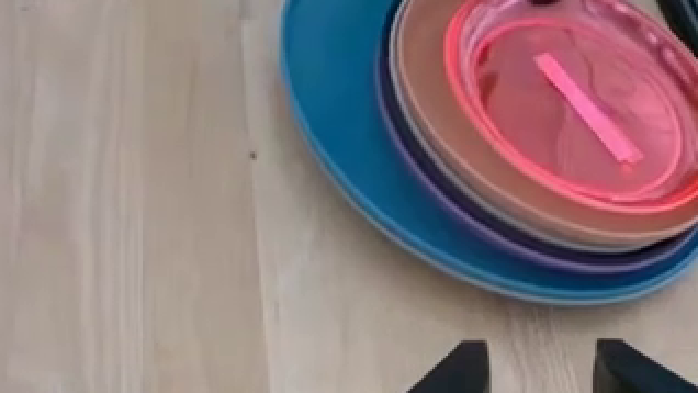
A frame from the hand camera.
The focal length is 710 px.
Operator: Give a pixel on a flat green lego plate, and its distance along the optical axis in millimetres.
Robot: No flat green lego plate in view, so I can't say.
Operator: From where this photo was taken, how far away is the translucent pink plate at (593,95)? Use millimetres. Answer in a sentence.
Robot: It's roughly 371 millimetres from the lens.
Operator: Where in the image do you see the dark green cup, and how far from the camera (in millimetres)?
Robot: I can't find the dark green cup in this picture.
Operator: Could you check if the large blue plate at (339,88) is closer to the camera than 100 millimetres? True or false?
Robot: False.
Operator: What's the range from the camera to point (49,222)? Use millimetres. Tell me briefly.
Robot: Estimated at 315 millimetres.
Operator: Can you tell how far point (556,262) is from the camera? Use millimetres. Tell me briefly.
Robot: About 313 millimetres.
